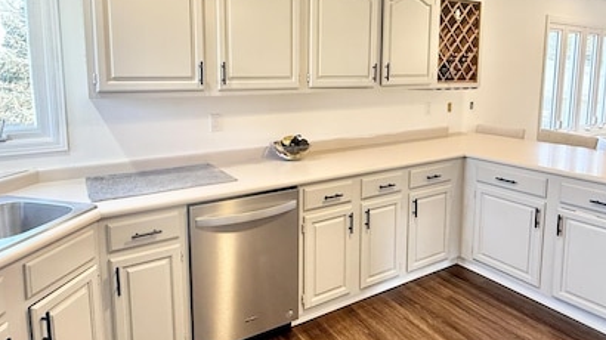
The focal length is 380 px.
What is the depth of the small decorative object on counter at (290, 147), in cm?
257.0
